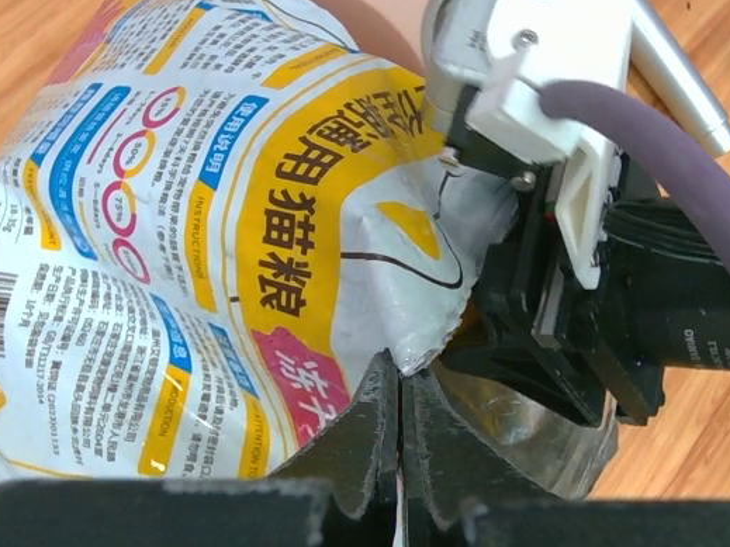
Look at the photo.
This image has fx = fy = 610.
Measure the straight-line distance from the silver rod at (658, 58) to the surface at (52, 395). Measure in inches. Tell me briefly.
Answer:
~17.9 inches
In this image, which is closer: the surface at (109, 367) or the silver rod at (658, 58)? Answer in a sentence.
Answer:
That would be the surface at (109, 367).
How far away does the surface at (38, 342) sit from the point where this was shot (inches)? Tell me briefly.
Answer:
Maybe 8.4 inches.
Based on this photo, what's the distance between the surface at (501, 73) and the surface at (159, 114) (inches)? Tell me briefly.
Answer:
Around 4.6 inches.
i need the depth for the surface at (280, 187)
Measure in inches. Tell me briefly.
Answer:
Looks like 6.7 inches.
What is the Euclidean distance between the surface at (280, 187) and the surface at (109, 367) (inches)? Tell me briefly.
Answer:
About 3.6 inches, straight-line.
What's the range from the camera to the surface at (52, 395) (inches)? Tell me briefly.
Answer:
Depth: 8.3 inches.
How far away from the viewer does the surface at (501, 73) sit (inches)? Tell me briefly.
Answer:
Depth: 5.2 inches.
